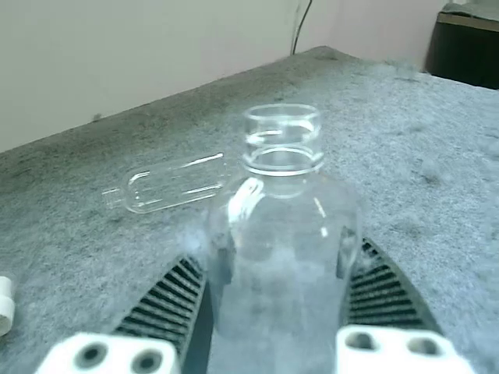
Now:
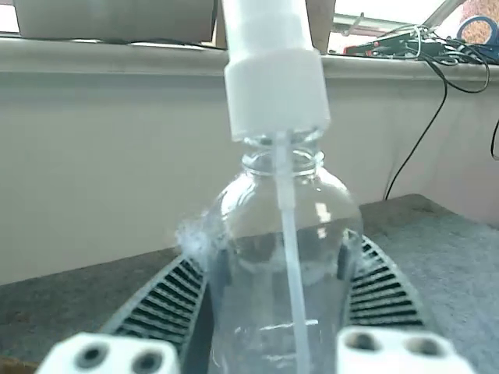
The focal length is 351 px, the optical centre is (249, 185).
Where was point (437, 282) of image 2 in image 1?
[337, 113]
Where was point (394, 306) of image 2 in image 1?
on the gripper
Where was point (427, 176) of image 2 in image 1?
[330, 23]
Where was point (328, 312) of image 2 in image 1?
moved
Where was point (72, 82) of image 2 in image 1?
out of view
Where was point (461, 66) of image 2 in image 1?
out of view
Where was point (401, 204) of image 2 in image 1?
[307, 56]
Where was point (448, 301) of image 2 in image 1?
[347, 125]
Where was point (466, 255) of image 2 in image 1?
[365, 88]
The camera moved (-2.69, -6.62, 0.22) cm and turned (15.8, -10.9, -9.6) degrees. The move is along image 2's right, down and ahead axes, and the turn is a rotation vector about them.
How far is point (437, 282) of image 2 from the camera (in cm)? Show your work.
Same point in image 1: (337, 113)
Lens distortion: small
Corrected for the turn = (337, 113) rotated by (-15.8, 10.9, 9.6) degrees = (414, 231)
Parallax in y = 231 − 282 = -51 px
Pixels from centre = 231 − 185 = 46 px
Depth = (focal length × move down − pixels from centre × move ahead) / parallax = (351 × (-6.62) − 46 × 0.22) / (-51) = (-2323.62 − 10.12) / (-51) = -2333.74 / (-51) = 45.8 cm
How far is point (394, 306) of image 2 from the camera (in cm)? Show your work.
Same point in image 1: it moves with the camera, so can't triangulate
Estimated depth ≈ 8.5 cm
